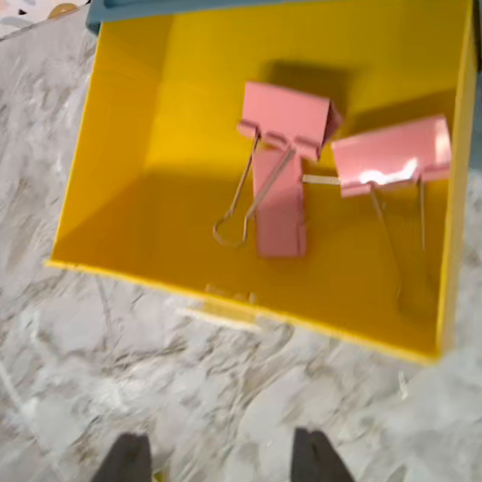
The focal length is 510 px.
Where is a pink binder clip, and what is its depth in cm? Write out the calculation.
Pixel: (290, 120)
Edges: (257, 244), (296, 91)
Span in pixels = √((296 − 257)² + (244 − 91)²) = 158 px
Physical span ≈ 7.3 cm
Distance = focal length × physical span ÷ span in pixels = 510 × 7.3 ÷ 158 = 23.6 cm
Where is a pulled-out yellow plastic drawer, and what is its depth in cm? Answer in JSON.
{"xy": [386, 51], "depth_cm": 25.3}
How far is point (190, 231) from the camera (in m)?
0.285
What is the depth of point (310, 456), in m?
0.085
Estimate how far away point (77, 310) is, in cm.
50.6
